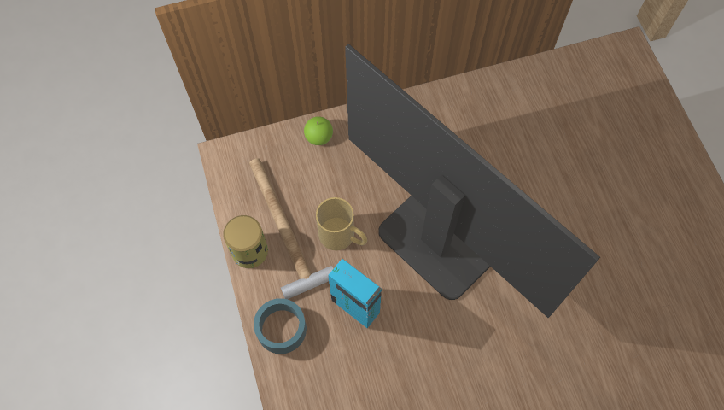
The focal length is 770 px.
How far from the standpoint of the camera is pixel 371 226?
159.4cm

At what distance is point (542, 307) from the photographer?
4.614 ft

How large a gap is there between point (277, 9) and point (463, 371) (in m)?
0.909

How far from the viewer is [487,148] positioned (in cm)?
166.5

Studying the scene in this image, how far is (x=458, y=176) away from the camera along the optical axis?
128.5cm

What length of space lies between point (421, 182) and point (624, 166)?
50.2 centimetres

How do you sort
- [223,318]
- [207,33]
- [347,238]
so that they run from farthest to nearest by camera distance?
[223,318] → [207,33] → [347,238]

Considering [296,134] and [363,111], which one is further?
[296,134]

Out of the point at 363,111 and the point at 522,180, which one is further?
the point at 522,180

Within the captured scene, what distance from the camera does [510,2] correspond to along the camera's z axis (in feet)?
6.648

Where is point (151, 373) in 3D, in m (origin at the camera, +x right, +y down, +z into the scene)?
(-0.597, 0.478, 2.188)

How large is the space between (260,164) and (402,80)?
0.734 metres

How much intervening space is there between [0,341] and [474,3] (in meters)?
1.631

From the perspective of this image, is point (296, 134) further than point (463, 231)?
Yes

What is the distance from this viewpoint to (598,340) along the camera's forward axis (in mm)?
1500

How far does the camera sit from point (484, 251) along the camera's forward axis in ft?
4.693

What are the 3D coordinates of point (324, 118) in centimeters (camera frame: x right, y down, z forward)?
(-8.1, -18.4, 164.0)

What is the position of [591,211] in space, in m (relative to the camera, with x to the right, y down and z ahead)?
(0.477, 0.013, 1.607)

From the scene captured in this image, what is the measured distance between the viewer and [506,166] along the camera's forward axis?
1648mm

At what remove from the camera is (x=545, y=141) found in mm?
1672

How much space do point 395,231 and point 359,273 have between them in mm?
223

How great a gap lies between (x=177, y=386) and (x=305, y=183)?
0.873 m

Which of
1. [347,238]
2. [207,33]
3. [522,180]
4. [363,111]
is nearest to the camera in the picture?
[363,111]
